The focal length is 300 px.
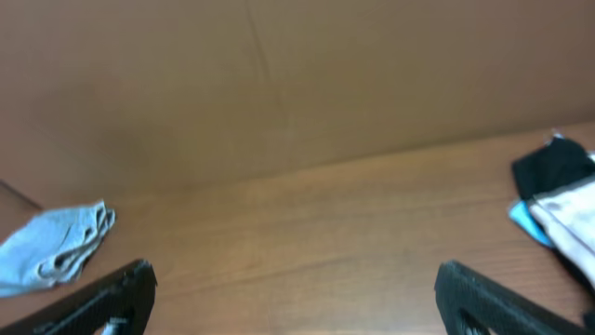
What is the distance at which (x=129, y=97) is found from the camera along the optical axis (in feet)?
2.01

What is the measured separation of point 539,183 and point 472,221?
0.12m

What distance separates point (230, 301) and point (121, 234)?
0.38 meters

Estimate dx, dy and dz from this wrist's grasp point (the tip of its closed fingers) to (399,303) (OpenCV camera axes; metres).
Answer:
(0.149, 0.162, 0.333)

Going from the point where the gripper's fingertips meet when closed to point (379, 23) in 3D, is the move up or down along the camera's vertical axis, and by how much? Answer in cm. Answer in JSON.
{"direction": "up", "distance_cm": 26.8}

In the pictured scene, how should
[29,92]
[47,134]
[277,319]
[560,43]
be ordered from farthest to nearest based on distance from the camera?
[47,134], [29,92], [560,43], [277,319]

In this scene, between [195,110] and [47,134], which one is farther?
[47,134]

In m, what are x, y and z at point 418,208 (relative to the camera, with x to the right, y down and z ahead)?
(0.224, 0.077, 0.542)

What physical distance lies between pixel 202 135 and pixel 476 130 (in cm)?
59.3

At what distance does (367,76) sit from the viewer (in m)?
0.56

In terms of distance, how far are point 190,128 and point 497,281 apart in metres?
0.62

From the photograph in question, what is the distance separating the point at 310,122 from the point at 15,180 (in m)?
0.84

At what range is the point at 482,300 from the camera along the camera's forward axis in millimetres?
73

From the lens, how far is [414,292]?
43.5 centimetres

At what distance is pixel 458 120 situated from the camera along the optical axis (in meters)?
0.62

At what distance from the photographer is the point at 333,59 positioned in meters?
0.54

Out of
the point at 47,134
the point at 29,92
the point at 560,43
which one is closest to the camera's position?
the point at 560,43

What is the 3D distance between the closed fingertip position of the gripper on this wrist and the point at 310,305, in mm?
411

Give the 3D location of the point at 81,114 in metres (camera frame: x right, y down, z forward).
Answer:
(-0.466, -0.112, 0.651)

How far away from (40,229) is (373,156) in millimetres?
856

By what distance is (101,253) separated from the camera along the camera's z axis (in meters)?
0.69

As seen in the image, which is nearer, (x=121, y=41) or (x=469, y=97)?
(x=121, y=41)

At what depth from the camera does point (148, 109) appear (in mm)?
633

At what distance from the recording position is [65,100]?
625 millimetres

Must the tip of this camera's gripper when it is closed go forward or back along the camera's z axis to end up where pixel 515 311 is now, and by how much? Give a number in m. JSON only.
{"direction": "back", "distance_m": 0.032}

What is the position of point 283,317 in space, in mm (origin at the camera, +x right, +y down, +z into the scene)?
(-18, 232, 459)

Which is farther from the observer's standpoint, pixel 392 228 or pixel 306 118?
pixel 306 118
